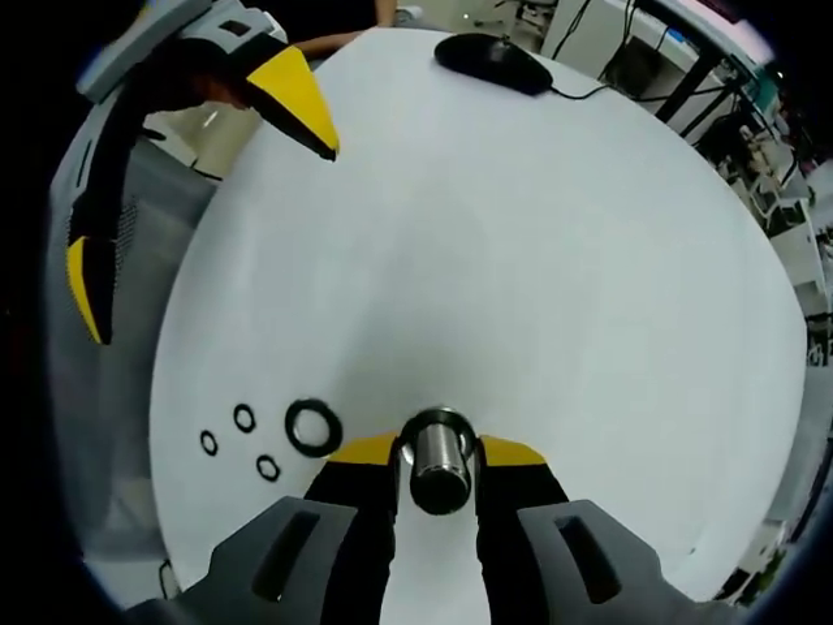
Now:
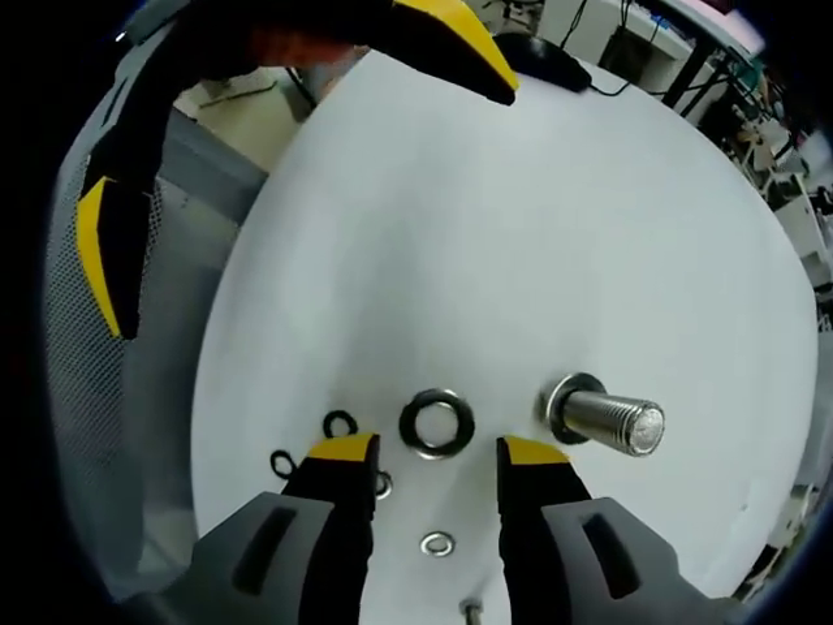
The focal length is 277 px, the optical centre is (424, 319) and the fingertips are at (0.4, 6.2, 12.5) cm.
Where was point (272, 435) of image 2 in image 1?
[228, 418]
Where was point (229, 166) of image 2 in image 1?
[182, 180]
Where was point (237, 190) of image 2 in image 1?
[190, 200]
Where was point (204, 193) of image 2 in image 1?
[163, 203]
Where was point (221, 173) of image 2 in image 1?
[176, 187]
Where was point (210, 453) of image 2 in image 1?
[168, 434]
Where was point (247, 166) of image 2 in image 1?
[199, 178]
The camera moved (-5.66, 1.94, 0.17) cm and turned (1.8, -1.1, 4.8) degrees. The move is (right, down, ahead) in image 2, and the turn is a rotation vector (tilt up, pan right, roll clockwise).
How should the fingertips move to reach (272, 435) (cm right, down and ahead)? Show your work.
Same point in image 1: (228, 418)
Lens distortion: too large to triangulate
Depth ≈ 13.2 cm
Right of the camera ≈ -8.8 cm
Down from the camera ≈ 6.7 cm
Offset = (right, down, depth) − fingertips = (-8.8, 6.7, 13.2) − (0.4, 6.2, 12.5) = (-9.2, 0.5, 0.7) cm
Between the fingers? no
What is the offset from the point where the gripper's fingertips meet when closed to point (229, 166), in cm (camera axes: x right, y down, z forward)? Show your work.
Same point in image 1: (182, 180)
Lens distortion: too large to triangulate
Depth ≈ 13.5 cm
Right of the camera ≈ -13.6 cm
Down from the camera ≈ -10.7 cm
Offset = (right, down, depth) − fingertips = (-13.6, -10.7, 13.5) − (0.4, 6.2, 12.5) = (-14.0, -16.9, 1.0) cm
Between the fingers? no
